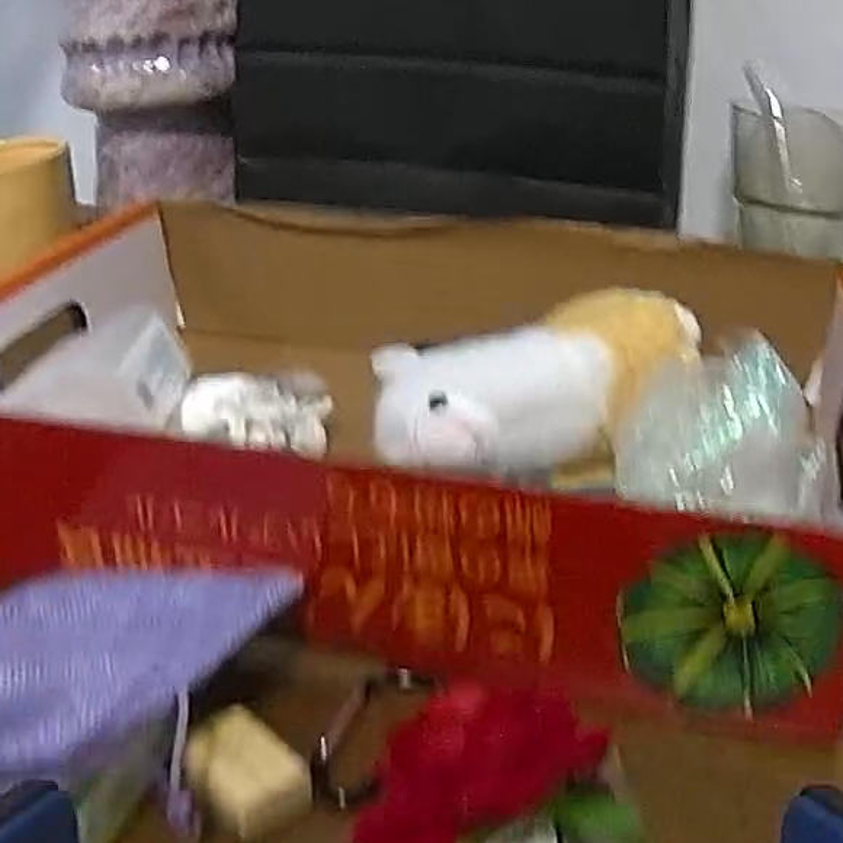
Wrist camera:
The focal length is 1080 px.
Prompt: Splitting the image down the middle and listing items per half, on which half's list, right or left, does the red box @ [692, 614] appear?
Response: right

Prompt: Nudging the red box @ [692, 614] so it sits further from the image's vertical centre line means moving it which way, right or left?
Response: right

